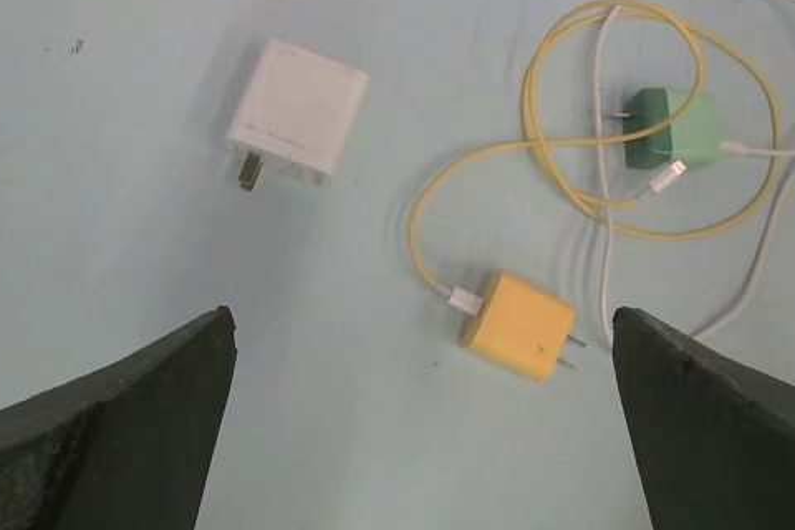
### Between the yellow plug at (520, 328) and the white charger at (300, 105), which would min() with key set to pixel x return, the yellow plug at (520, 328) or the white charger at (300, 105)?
the white charger

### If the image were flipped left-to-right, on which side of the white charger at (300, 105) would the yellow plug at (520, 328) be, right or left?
left

